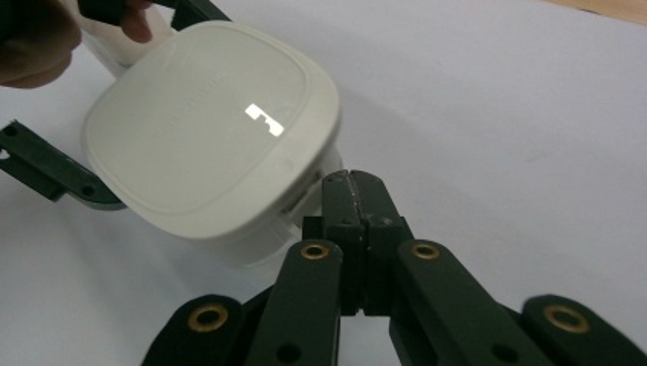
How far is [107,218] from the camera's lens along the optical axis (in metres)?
0.249

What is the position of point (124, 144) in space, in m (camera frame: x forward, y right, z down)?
(0.117, -0.070, -0.014)

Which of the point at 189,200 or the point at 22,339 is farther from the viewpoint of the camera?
the point at 22,339

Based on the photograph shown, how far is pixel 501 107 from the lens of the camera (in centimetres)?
22.4

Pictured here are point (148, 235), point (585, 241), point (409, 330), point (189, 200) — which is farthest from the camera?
point (148, 235)

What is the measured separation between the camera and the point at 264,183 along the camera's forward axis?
0.338 feet

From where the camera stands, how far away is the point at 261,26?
13.38 inches

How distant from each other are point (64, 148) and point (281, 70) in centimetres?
28.6

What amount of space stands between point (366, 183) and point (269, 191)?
1.25 inches

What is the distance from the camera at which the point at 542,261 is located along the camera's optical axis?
0.554 feet

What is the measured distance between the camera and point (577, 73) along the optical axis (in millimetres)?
225

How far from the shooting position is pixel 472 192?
0.647 ft

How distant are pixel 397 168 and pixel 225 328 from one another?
0.179 metres

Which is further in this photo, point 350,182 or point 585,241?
point 585,241

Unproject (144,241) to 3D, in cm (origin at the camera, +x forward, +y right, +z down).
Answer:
(23.0, -12.5, 4.1)

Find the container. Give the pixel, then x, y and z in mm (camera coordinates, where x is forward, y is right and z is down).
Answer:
(206,130), at (112, -39, -18)

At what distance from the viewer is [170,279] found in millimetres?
211

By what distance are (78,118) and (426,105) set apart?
1.061 feet
